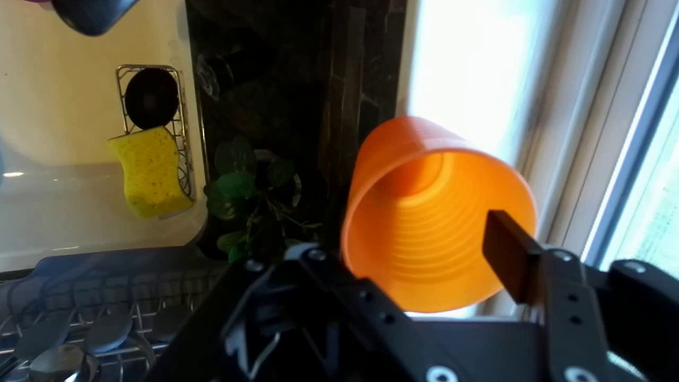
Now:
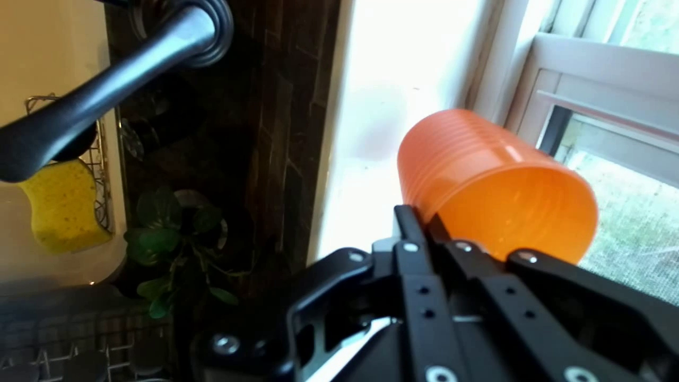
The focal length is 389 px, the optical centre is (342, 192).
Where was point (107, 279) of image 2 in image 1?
[191, 242]
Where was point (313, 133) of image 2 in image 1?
[390, 49]
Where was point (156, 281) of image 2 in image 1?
[234, 235]
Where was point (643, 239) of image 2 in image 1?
out of view
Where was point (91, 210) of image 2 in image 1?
[175, 176]
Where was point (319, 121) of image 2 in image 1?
[396, 31]
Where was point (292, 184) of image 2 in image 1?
[367, 120]
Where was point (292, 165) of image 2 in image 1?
[367, 99]
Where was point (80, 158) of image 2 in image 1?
[165, 126]
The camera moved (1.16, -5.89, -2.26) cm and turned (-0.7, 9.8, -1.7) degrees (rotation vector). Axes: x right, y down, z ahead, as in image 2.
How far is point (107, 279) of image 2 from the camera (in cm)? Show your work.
Same point in image 1: (191, 242)
Lens distortion: small
Without the rotation = (191, 242) rotated by (0.7, -9.8, 1.7) degrees = (107, 235)
Parallax in y = 235 - 279 = -44 px
Pixels from centre = 235 - 192 = 43 px
Depth = (focal length × move down - pixels from centre × move ahead) / parallax = (389 × (-5.89) - 43 × (-2.26)) / (-44) = (-2291.21 - (-97.18)) / (-44) = -2194.03 / (-44) = 49.9 cm
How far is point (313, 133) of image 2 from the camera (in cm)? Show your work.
Same point in image 1: (390, 49)
Lens distortion: small
Without the rotation = (390, 49) rotated by (0.7, -9.8, 1.7) degrees = (328, 45)
Parallax in y = 45 - 133 = -88 px
Pixels from centre = 45 - 192 = -147 px
Depth = (focal length × move down - pixels from centre × move ahead) / parallax = (389 × (-5.89) - (-147) × (-2.26)) / (-88) = (-2291.21 - 332.22) / (-88) = -2623.43 / (-88) = 29.8 cm
